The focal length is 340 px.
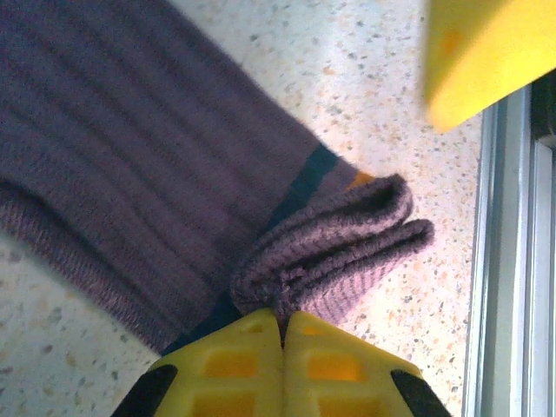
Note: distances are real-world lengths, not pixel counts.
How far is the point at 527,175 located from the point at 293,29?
0.600 ft

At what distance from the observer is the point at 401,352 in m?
0.149

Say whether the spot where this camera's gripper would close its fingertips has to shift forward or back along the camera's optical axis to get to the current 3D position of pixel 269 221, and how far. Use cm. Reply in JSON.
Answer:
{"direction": "forward", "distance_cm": 2.7}

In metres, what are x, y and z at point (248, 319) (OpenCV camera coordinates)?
(-0.007, 0.028, 0.084)

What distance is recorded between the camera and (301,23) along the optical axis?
138 mm

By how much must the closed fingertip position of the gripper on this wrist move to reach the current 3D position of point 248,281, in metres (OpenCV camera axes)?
(-0.010, -0.012, 0.009)

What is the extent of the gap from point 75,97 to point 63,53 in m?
0.013

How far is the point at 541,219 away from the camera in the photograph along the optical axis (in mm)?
219

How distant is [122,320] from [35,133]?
0.056m

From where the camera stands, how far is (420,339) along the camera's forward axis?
0.509 ft

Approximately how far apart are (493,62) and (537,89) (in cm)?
21.7

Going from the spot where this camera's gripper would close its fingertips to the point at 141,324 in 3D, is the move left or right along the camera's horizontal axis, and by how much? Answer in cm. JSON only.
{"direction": "left", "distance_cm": 4.1}

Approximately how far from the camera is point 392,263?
4.06 inches

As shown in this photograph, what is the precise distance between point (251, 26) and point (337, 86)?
43 mm

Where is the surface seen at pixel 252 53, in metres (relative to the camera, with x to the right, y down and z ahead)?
(-0.010, -0.058, 0.126)

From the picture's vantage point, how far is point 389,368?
0.202 feet

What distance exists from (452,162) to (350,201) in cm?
10.3

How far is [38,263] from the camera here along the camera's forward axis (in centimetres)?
8.9

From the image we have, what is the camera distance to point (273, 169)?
0.407 ft

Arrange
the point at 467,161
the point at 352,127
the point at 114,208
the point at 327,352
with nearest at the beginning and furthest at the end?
the point at 327,352
the point at 114,208
the point at 352,127
the point at 467,161

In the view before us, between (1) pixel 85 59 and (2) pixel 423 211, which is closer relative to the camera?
(1) pixel 85 59

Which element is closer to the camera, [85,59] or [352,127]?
[85,59]

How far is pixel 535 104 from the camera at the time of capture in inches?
9.10

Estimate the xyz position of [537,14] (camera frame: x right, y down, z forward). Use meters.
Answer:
(0.051, -0.038, 0.066)

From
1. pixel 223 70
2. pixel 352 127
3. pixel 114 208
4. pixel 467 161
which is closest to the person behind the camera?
pixel 114 208

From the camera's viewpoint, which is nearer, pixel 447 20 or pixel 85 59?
pixel 447 20

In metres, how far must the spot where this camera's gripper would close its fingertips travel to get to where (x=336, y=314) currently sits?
0.027
